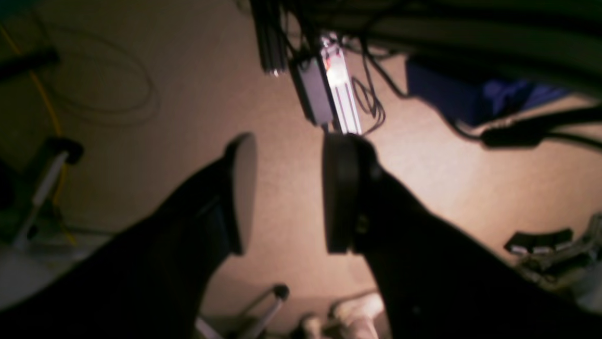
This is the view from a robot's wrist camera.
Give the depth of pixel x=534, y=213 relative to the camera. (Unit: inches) roughly 50.6 inches
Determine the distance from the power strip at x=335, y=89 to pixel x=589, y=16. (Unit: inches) roughly 25.7 inches
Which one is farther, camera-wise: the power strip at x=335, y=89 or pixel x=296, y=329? pixel x=296, y=329
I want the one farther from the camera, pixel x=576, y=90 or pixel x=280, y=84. pixel x=280, y=84
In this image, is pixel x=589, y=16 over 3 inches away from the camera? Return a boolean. true
